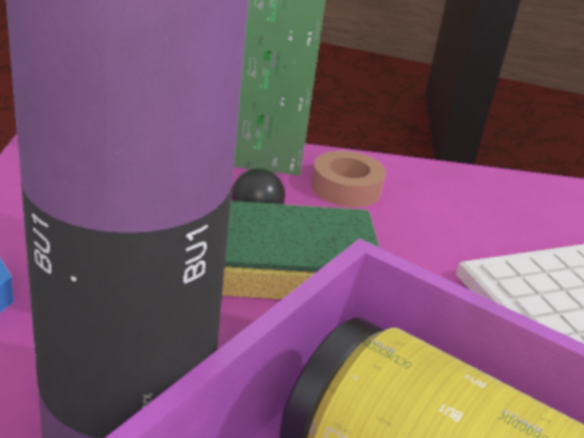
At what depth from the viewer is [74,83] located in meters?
0.260

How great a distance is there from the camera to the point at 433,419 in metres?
0.336

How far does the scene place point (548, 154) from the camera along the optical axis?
256.8 cm

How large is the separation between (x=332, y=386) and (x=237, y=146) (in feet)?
1.063

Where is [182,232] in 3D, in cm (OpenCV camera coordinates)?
(-4.2, 0.5, 30.2)

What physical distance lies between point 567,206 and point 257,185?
257 millimetres

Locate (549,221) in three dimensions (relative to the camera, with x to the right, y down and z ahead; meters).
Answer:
(0.194, 0.002, 0.640)

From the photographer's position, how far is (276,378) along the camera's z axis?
409 mm

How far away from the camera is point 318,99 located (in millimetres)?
2738

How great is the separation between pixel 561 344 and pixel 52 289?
239mm

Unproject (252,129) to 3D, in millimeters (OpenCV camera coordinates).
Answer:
(-32, -71, 635)

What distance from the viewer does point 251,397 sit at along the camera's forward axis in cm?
39.1

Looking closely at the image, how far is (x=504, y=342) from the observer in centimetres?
41.4

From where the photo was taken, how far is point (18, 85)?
0.916 ft

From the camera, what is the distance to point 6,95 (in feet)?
8.263
